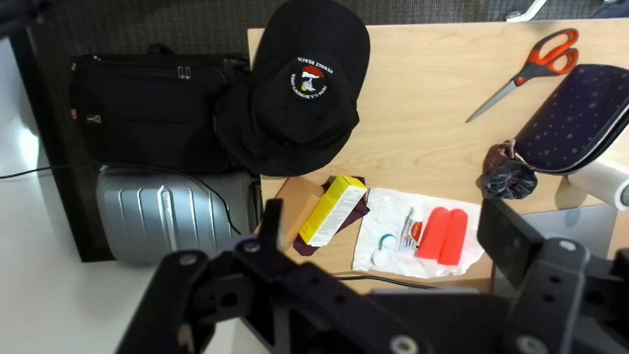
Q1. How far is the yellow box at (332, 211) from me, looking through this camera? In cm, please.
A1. 59.3 centimetres

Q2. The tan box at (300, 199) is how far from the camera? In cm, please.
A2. 59.2 centimetres

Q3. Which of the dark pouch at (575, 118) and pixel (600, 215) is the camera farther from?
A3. pixel (600, 215)

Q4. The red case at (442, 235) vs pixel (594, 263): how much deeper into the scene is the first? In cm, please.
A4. 57.9 centimetres

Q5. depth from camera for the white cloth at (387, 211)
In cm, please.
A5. 67.1 centimetres

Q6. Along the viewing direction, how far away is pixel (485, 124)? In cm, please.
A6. 63.0 centimetres

